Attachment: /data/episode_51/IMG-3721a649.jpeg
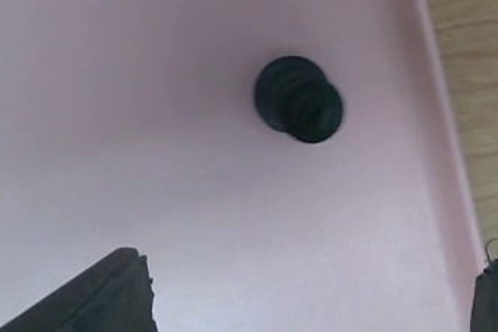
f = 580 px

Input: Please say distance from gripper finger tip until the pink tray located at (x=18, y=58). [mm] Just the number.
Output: 93
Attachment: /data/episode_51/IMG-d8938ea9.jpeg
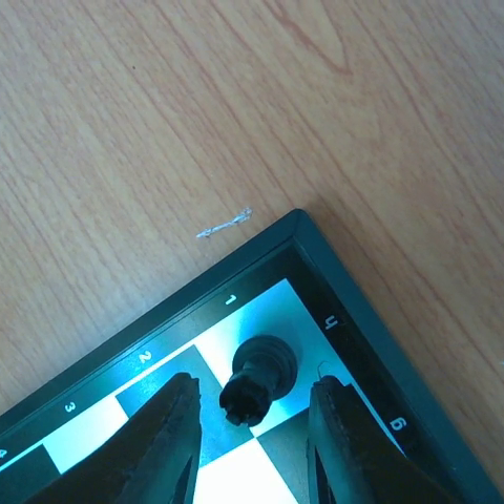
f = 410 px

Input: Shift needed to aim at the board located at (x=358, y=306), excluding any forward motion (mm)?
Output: 26 to the right, then 12 up
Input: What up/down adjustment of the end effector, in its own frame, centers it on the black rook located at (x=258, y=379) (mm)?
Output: 7 up
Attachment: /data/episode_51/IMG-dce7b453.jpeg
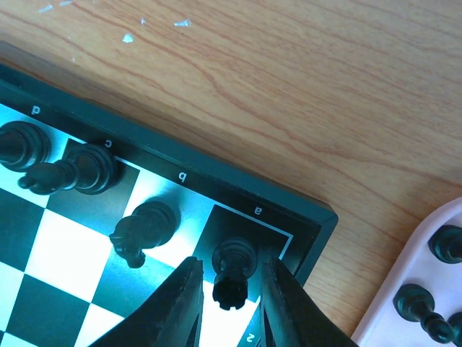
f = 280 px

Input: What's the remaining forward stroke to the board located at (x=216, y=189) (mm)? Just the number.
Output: 23
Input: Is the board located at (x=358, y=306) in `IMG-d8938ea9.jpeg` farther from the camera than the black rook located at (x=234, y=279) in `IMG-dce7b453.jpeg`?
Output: yes
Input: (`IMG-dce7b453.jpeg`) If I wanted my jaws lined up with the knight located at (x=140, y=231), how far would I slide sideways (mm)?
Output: 30 to the left
